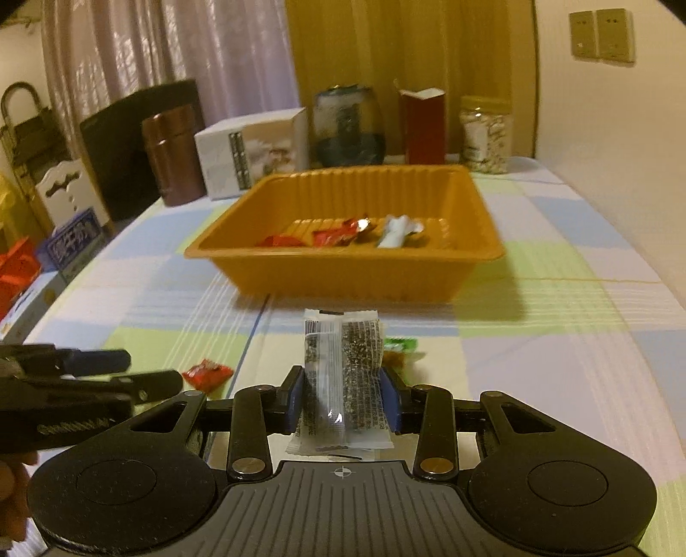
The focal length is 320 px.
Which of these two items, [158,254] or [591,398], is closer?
[591,398]

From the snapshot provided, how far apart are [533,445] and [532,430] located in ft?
0.04

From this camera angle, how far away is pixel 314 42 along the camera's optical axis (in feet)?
1.57

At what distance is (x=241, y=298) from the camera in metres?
0.31

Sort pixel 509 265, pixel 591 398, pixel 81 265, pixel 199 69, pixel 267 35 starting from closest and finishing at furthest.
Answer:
1. pixel 591 398
2. pixel 509 265
3. pixel 81 265
4. pixel 267 35
5. pixel 199 69

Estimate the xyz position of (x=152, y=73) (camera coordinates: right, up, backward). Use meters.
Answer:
(-0.945, 1.116, -1.109)

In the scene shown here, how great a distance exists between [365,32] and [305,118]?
0.22 m

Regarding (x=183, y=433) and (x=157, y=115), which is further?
(x=157, y=115)

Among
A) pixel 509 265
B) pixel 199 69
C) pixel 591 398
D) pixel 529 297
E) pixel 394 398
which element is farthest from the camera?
pixel 199 69

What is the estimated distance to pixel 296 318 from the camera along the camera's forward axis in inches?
10.98

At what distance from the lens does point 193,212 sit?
52.3 centimetres

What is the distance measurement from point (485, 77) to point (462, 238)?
17.94 inches

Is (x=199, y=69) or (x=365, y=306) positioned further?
(x=199, y=69)

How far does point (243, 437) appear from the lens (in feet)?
0.22

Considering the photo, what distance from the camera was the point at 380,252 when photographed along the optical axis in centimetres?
22.6

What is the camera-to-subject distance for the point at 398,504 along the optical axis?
0.05 m

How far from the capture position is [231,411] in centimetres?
8.2

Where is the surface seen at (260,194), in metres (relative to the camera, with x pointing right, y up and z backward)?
(-0.102, 0.128, -0.381)

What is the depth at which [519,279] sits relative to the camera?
27.9cm

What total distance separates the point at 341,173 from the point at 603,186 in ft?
1.34

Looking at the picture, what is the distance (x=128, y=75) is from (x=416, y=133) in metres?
1.67

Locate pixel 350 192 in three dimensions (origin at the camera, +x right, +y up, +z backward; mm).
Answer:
(11, 133, -396)

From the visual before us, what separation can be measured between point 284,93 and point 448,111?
1.00 metres
